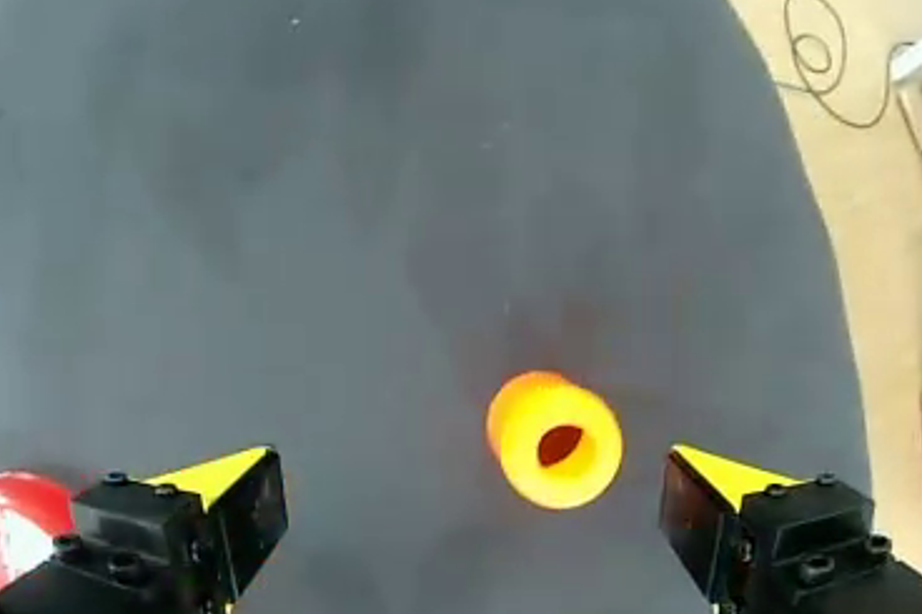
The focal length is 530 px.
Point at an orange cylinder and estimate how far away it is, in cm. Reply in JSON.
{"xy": [552, 432], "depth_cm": 12.0}
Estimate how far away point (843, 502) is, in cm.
6.5
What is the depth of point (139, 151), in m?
0.17
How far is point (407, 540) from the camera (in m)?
0.15
